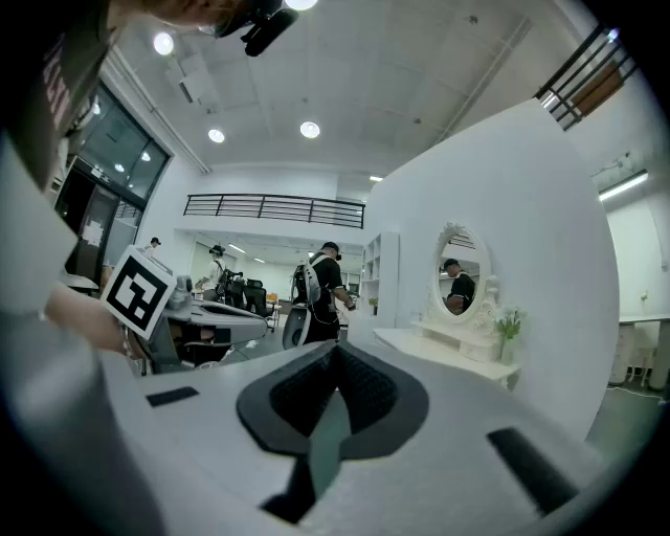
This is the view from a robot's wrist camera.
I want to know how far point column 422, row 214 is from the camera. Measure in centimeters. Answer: It's about 148 centimeters away.
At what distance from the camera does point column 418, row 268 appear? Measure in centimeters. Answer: I'd say 149 centimeters.
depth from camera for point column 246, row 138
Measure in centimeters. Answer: 360 centimeters, roughly.
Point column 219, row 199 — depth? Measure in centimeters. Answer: It's roughly 415 centimeters from the lens.
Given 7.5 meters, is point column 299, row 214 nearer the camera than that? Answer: Yes.
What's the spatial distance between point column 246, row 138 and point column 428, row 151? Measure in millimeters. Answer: My estimate is 5012 millimeters.
